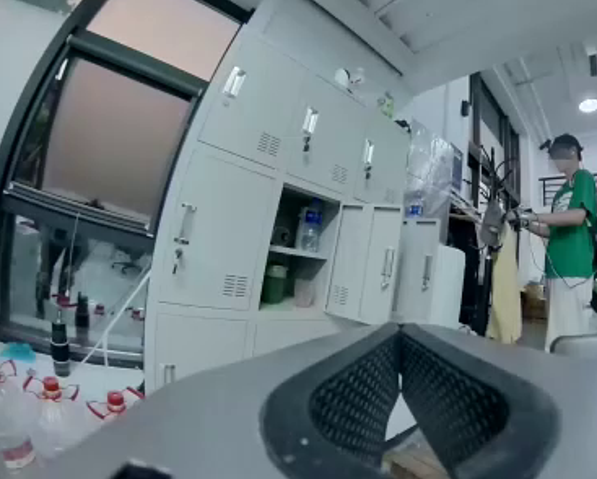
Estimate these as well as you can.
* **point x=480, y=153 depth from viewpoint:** 108 inches
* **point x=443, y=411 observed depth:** 3 inches
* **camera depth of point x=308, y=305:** 38 inches
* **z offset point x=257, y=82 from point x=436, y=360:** 27 inches
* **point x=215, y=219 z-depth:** 29 inches
